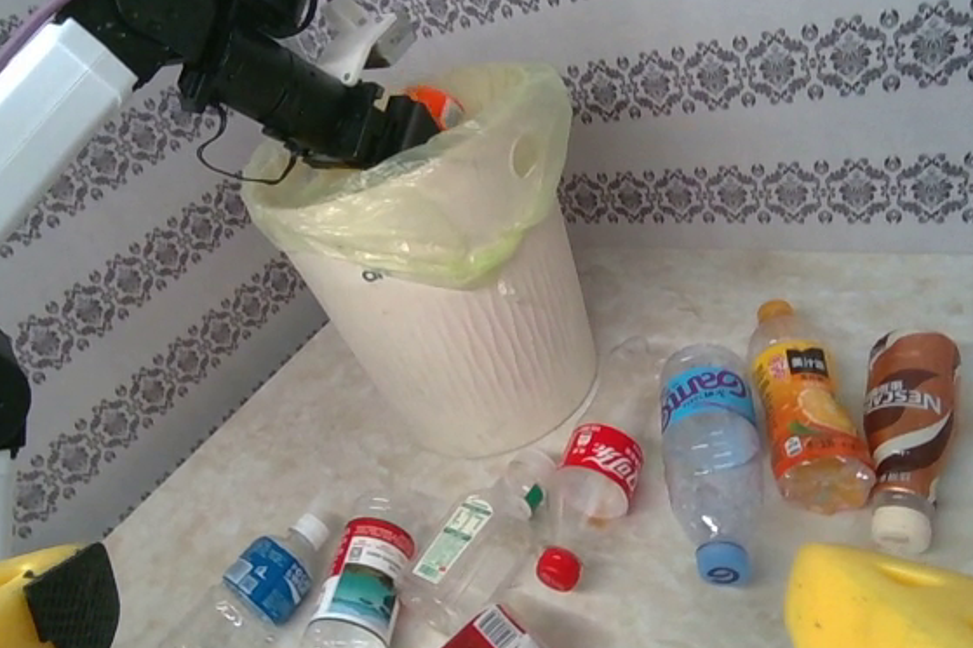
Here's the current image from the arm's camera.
1. To centre the orange-labelled bottle at (818, 452) in the frame, would a right or left pan of the camera help?
Right.
2. Could the gripper sweep through the whole left half of the photo and hit the blue-labelled bottle at (711, 434)?
No.
3. From the viewpoint of someone facing the lens, which side is the red cap at (559, 568) on when compared to the blue-labelled bottle at (711, 434), right or left?
Right.
4. If I nudge the Coca-Cola bottle at (594, 481) away from the orange-labelled bottle at (818, 452), which way does it travel in the photo, right or left?
Left.
